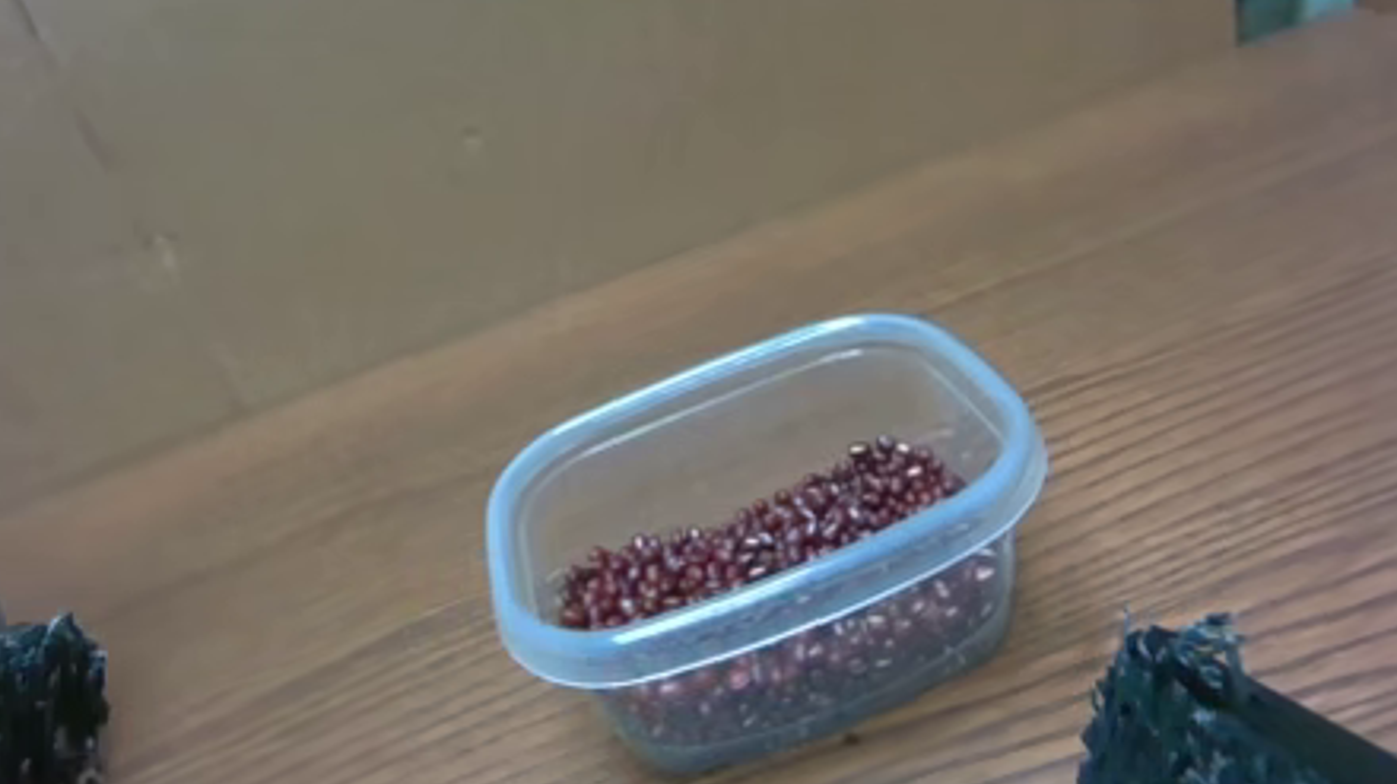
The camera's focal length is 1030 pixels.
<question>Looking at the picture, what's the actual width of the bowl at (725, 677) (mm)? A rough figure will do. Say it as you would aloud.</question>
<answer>One hundred fifty-one millimetres</answer>
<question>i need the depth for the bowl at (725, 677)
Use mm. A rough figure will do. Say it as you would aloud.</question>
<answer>Two hundred seventy-nine millimetres</answer>
